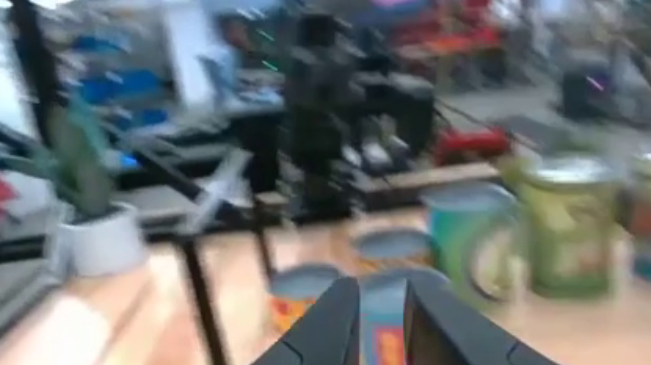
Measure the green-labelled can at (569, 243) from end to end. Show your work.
Physical span ~ 11.0 cm
Endpoints: (569, 157), (569, 296)
Apparent span = 296 - 157 = 139 px
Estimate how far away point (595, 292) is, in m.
0.391
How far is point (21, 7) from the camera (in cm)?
65.5
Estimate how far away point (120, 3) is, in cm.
305.9
